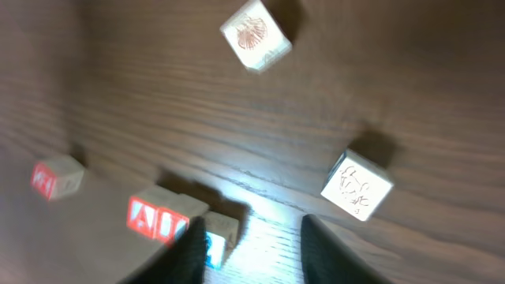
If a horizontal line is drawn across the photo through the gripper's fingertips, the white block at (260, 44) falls above it.
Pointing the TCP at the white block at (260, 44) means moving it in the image up.
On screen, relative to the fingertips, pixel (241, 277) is lower.
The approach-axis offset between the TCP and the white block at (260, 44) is 97 millimetres.
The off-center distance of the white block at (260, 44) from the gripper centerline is 6 millimetres to the right.
